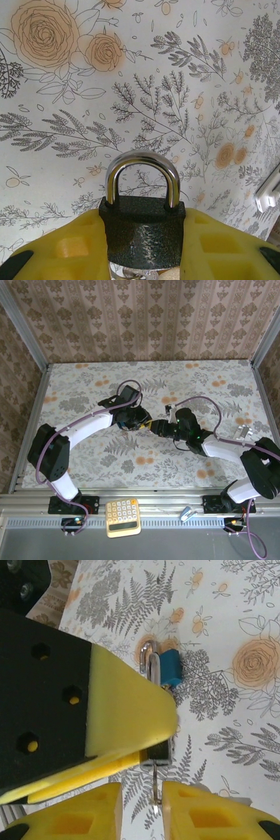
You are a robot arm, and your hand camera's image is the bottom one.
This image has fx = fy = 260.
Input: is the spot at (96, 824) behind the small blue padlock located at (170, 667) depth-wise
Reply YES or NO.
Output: NO
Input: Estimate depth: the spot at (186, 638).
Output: 10.5 inches
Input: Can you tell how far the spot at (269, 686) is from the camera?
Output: 7.4 inches
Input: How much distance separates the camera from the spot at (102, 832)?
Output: 2.4 inches
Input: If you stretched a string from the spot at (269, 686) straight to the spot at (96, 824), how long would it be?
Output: 6.6 inches
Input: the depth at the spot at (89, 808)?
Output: 2.8 inches
